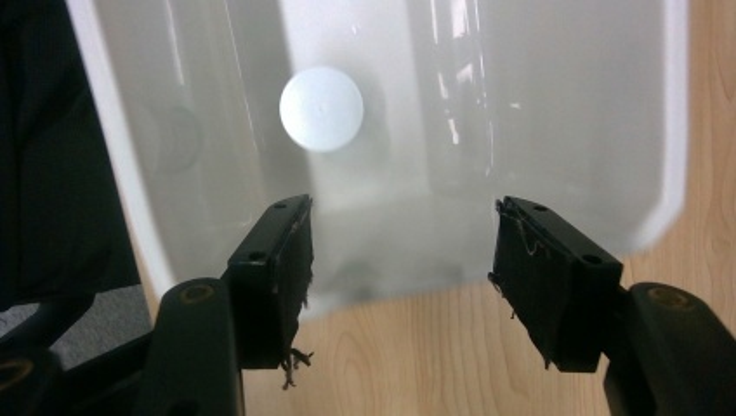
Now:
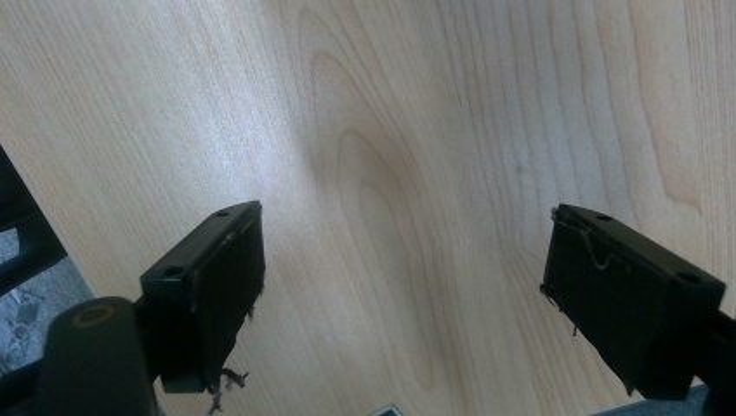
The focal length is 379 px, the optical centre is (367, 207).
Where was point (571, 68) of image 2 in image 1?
[465, 313]
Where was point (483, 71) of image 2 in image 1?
[419, 309]
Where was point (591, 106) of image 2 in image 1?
[473, 333]
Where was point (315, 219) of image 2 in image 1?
[315, 371]
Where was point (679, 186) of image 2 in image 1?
[516, 378]
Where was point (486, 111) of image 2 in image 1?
[418, 328]
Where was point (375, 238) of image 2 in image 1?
[347, 385]
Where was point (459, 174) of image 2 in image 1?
[399, 357]
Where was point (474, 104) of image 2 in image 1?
[412, 324]
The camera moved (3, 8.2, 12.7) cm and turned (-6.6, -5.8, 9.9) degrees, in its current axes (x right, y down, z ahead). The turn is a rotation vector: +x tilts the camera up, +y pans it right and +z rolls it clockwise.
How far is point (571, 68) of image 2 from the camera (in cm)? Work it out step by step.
Same point in image 1: (465, 313)
Lens distortion: small
Corrected for the turn = (465, 313) rotated by (6.6, 5.8, -9.9) degrees = (518, 248)
Parallax in y = 248 − 68 = 180 px
Pixels from centre = 248 − 207 = 41 px
Depth = (focal length × move down − pixels from centre × move ahead) / parallax = (379 × 8.2 − 41 × 12.7) / 180 = (3107.8 − 520.7) / 180 = 2587.1 / 180 = 14.4 cm
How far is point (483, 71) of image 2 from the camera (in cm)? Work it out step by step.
Same point in image 1: (419, 309)
Lens distortion: small
Corrected for the turn = (419, 309) rotated by (6.6, 5.8, -9.9) degrees = (470, 252)
Parallax in y = 252 − 71 = 181 px
Pixels from centre = 252 − 207 = 45 px
Depth = (focal length × move down − pixels from centre × move ahead) / parallax = (379 × 8.2 − 45 × 12.7) / 181 = (3107.8 − 571.5) / 181 = 2536.3 / 181 = 14.0 cm
